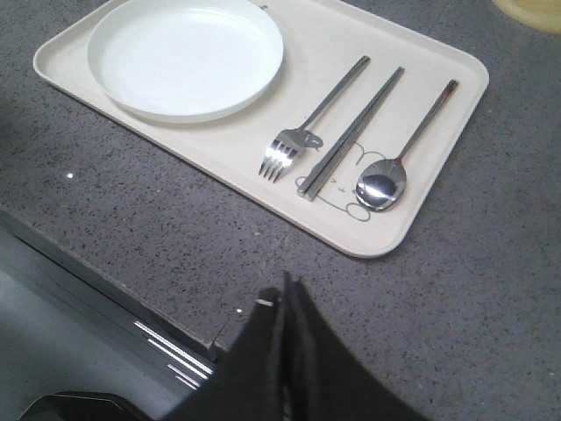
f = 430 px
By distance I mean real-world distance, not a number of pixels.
I'd like to know the distance between point x=421, y=358 and point x=340, y=320.
Answer: 0.057 m
Determine whether point x=328, y=310 is positioned at a distance of less than 0.4 m from the camera. Yes or no?
Answer: yes
What distance separates point x=340, y=320 from the camera?
Answer: 0.300 m
Checking: how far is point x=172, y=49 from my camera right now?
Answer: 0.435 m
